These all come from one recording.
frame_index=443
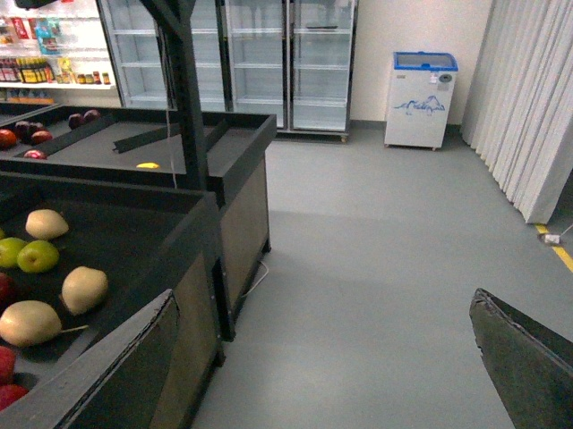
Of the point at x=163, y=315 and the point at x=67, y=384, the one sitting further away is the point at x=163, y=315.
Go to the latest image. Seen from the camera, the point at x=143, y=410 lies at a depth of 83 millimeters.
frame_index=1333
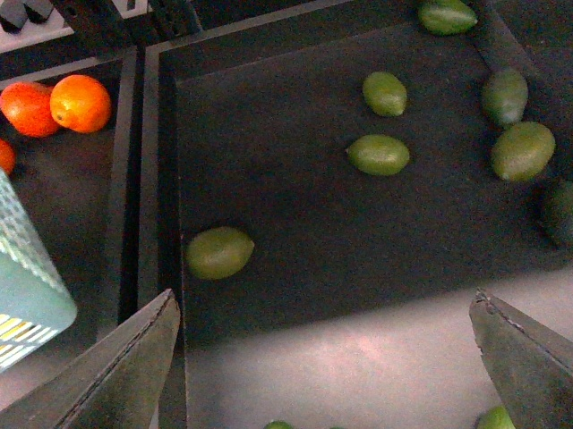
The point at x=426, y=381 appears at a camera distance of 375 millimeters.
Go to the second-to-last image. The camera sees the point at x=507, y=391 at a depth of 85 millimeters.
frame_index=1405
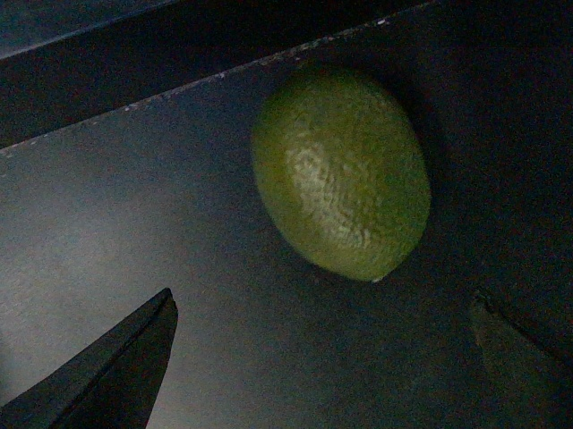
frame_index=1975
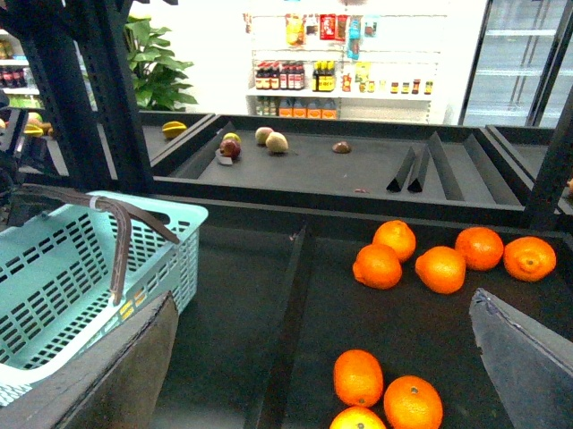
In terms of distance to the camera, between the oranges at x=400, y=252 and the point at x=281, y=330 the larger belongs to the oranges at x=400, y=252.
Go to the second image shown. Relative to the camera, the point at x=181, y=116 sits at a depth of 618 millimeters.
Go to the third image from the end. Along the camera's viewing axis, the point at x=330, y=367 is 399 millimeters out.
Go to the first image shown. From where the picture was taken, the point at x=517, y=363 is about 82 millimeters away.
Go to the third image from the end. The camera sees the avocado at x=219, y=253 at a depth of 426 millimeters.
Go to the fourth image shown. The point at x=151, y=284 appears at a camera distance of 507 millimeters.
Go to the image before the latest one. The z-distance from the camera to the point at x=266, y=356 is 174 millimeters.
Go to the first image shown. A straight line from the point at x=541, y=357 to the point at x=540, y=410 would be 12 millimeters long.
